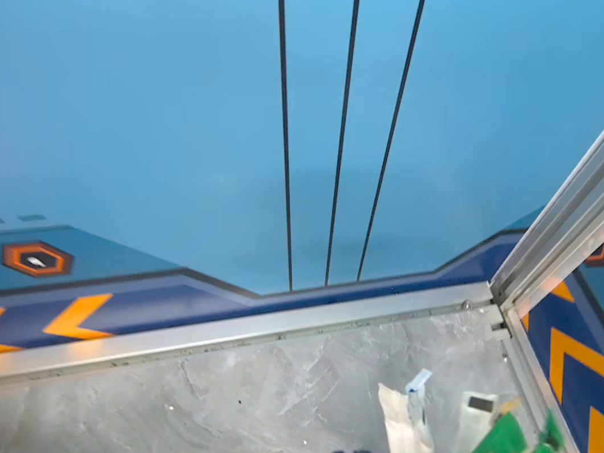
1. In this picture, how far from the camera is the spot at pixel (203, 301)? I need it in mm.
395 mm
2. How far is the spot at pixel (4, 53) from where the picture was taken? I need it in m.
0.202 m
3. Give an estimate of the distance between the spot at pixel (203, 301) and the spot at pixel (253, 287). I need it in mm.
51 mm
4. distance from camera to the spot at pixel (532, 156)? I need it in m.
0.292 m
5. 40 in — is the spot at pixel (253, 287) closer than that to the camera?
yep
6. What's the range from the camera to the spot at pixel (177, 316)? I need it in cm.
40.4 cm
